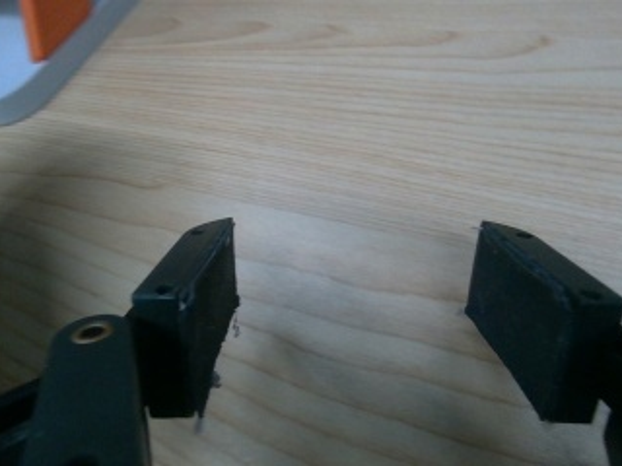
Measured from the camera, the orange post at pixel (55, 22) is 7.5 inches away.
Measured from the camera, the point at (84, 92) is 7.7 inches away.
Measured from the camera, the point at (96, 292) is 5.3 inches away.
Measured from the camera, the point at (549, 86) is 5.8 inches away.
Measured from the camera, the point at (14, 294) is 5.6 inches away.
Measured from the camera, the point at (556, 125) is 5.4 inches away.
